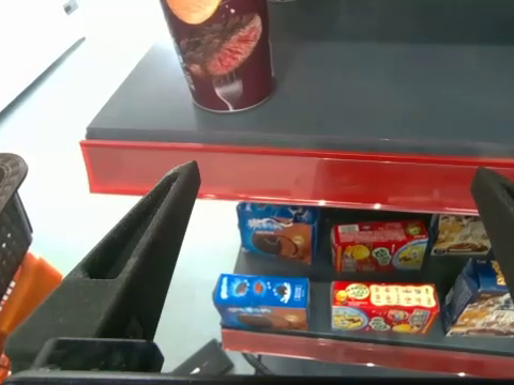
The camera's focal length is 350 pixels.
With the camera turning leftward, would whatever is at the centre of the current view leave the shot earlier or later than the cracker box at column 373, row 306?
later
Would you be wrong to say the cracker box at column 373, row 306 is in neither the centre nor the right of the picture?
yes
